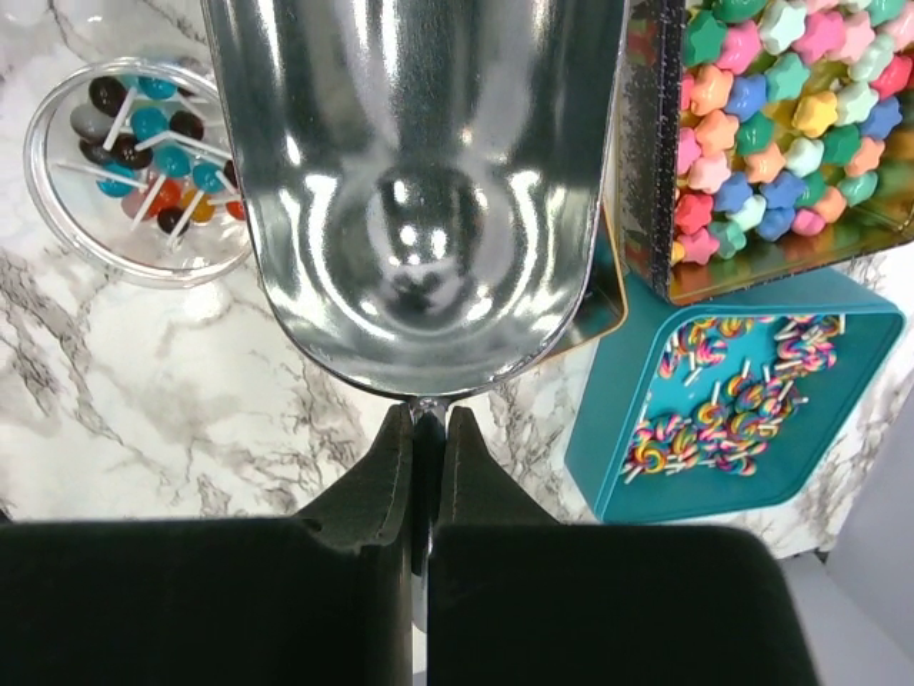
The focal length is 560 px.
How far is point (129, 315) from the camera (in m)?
0.29
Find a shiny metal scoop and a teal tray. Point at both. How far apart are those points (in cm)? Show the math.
Shiny metal scoop: at (420, 139), depth ≈ 8.4 cm
Teal tray: at (623, 372), depth ≈ 35.4 cm
Offset in the image plane ≈ 11.8 cm
Depth offset = 35.4 - 8.4 = 27.0 cm
Total distance = sqrt(offset in the image plane^2 + depth offset^2) = sqrt(11.8^2 + 27.0^2) = 29.5 cm
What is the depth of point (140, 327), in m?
0.30
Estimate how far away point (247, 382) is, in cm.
33.0
